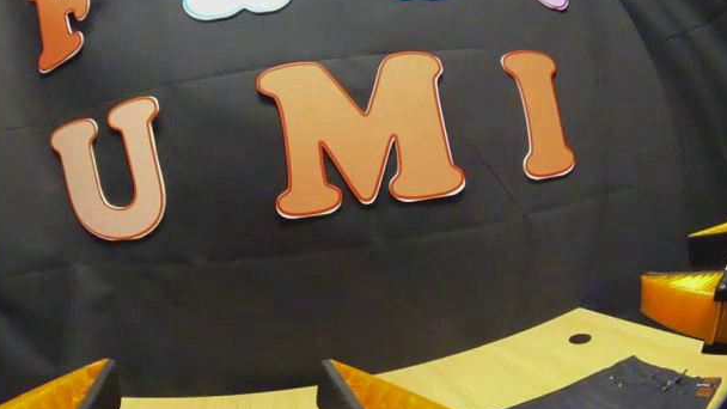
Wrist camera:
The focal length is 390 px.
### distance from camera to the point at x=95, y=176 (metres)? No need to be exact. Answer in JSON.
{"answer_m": 0.73}

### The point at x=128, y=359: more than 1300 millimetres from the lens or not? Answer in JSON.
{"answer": false}

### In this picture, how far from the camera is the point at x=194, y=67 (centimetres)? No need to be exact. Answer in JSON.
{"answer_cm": 77}

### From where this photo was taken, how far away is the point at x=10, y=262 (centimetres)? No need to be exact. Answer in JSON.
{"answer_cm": 65}

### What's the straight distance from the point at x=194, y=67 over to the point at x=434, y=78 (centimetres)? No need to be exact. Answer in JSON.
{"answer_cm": 54}

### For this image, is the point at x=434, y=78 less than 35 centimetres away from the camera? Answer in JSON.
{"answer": false}

